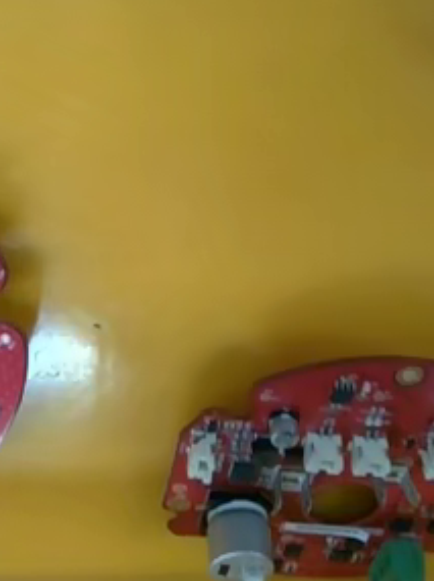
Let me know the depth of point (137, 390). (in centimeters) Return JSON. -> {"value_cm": 19.1}
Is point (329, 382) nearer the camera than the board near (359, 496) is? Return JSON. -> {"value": true}
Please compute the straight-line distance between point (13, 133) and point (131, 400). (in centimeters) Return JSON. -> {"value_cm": 7.1}
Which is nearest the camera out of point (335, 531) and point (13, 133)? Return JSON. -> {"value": "point (13, 133)"}
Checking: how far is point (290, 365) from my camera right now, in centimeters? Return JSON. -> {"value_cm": 19.0}
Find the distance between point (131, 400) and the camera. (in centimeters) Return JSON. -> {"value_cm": 19.3}
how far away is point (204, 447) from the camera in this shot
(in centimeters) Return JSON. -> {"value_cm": 18.2}
